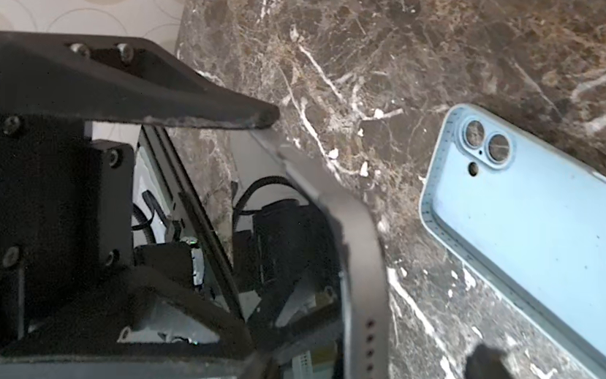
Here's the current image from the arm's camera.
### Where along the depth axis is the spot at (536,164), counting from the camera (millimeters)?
231 mm

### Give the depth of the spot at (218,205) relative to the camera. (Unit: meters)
0.562 m

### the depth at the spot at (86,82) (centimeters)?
15.1 cm

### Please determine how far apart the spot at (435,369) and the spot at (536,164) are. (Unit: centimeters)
13.1 cm

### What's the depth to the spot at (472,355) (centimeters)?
9.3 cm

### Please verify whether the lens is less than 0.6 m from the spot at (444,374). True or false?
True

